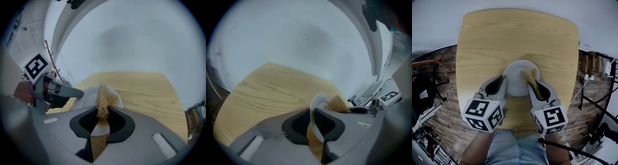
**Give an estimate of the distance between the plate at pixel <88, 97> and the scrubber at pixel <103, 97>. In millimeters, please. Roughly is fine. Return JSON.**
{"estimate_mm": 77}

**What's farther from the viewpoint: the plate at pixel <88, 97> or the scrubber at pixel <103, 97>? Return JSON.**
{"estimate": "plate"}

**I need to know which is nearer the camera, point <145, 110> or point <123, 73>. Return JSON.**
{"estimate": "point <145, 110>"}

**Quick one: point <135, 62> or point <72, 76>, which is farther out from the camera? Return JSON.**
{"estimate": "point <72, 76>"}

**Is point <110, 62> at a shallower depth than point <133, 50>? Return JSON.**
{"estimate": false}

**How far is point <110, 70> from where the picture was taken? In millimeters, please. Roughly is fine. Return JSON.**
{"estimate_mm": 396}

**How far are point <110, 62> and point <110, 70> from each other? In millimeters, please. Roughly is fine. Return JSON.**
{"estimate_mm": 64}

